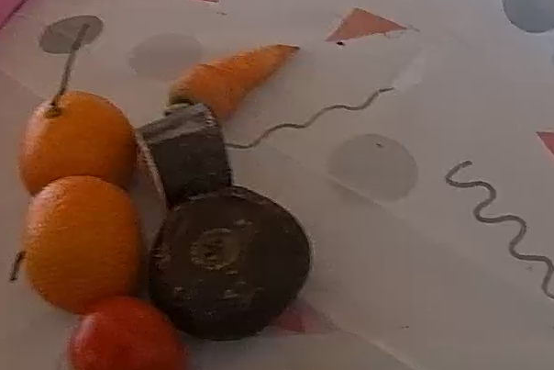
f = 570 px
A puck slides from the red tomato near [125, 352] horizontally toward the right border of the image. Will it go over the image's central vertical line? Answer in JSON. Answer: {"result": "yes"}
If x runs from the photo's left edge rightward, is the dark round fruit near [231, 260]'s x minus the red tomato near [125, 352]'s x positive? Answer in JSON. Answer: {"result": "yes"}
